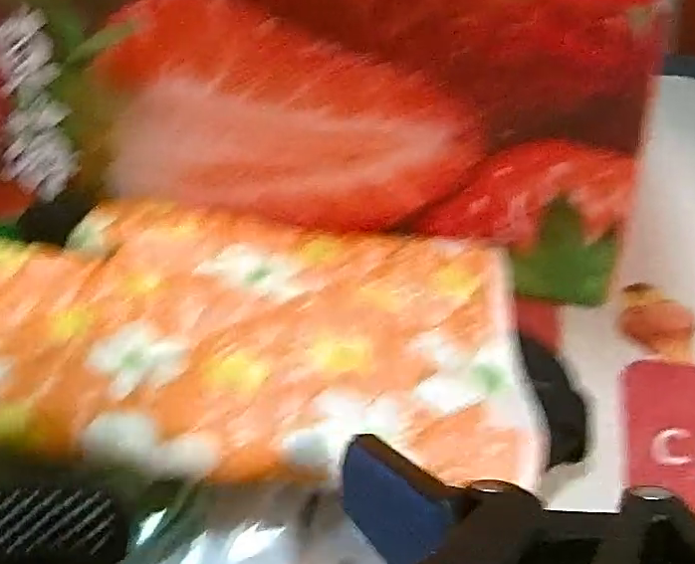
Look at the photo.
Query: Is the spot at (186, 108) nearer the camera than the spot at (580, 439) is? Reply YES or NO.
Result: NO
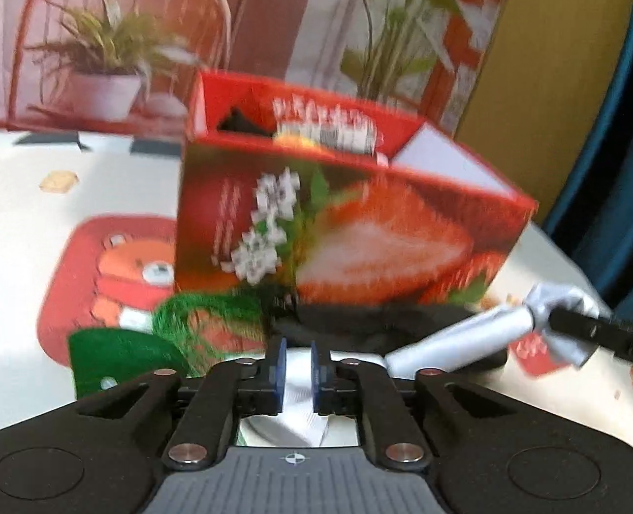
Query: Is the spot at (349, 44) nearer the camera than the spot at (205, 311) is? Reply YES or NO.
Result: NO
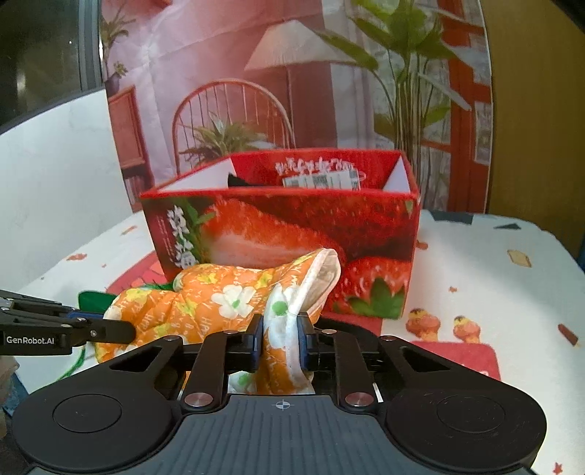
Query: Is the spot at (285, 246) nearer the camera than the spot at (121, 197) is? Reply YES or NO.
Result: YES
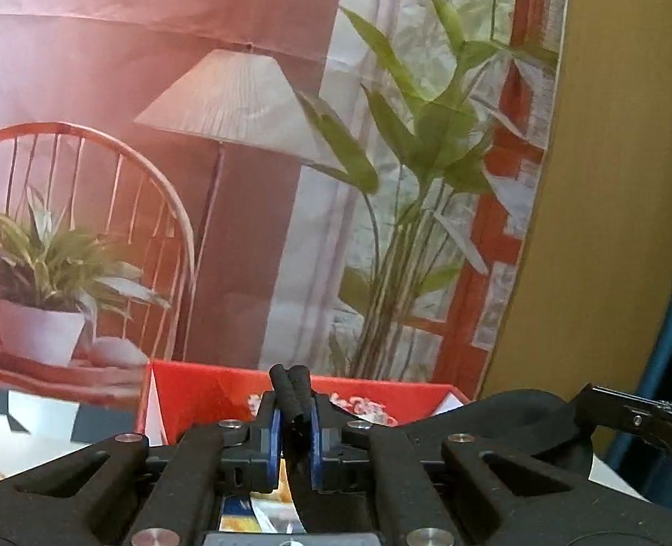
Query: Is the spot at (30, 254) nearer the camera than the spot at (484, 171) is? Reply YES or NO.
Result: YES
